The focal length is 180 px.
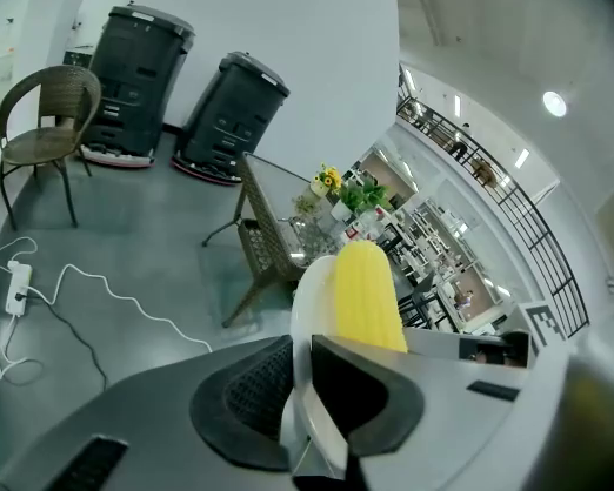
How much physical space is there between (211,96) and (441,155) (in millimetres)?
5084

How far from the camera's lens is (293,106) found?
1929mm

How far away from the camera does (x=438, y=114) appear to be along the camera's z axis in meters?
3.806

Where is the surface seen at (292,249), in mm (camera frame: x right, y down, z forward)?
(-44, 12, 528)

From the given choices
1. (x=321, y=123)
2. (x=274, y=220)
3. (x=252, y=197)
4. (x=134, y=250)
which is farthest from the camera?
(x=321, y=123)

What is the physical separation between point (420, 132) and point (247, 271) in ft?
18.496

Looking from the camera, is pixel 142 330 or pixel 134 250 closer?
pixel 142 330

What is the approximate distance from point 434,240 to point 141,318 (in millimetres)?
5401

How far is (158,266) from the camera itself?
2.507 feet

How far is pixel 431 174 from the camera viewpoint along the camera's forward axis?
159.40 inches

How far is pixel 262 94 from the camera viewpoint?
1.092 meters

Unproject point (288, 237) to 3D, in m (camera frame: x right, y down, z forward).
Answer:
(-0.058, -0.025, 0.566)

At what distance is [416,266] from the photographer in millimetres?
4333

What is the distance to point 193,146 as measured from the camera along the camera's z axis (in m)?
1.157

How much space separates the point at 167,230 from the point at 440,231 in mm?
5393

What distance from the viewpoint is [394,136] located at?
4594 mm

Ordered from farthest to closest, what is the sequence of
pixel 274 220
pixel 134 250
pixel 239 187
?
pixel 239 187
pixel 134 250
pixel 274 220

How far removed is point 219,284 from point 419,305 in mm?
2116

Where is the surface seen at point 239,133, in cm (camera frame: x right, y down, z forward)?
(-54.1, -92.1, 125.8)

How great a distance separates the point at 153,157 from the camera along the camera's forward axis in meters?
1.004

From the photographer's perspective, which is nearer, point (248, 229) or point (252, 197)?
point (252, 197)

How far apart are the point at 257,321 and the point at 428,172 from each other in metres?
5.299
